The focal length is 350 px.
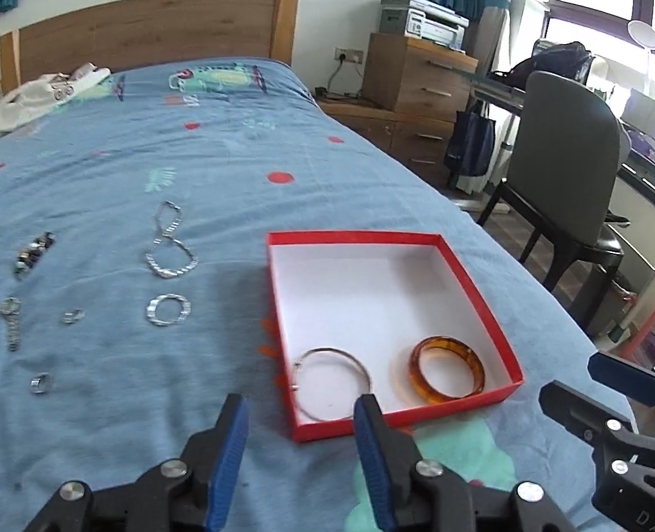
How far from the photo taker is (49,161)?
56.1 centimetres

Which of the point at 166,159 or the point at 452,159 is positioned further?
the point at 452,159

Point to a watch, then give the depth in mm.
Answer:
(11, 316), 250 mm

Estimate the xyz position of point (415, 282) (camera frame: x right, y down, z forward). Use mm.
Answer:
(100, 17, 386)

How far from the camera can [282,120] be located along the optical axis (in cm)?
88.8

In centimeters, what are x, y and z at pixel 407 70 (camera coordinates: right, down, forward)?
(40.7, -98.4, 151.1)

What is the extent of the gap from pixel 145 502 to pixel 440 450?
0.232m

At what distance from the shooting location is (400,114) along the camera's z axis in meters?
1.656

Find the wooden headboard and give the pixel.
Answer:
[148,28]

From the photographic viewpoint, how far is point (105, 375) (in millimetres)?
230

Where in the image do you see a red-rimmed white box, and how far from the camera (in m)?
[352, 237], 0.377 m

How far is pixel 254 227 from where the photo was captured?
42.7 cm

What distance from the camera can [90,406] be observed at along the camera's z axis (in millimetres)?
206

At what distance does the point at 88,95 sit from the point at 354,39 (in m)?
1.411

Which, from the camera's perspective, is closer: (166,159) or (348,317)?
(348,317)

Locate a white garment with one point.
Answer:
[41, 95]

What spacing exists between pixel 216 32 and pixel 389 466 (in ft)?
6.107

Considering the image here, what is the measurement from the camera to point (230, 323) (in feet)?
0.973

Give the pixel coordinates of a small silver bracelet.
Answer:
(169, 309)

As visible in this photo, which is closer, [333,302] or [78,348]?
[78,348]

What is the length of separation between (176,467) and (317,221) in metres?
0.405

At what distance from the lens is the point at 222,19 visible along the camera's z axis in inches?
52.95

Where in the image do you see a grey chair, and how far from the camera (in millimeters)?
(567, 158), 807 millimeters
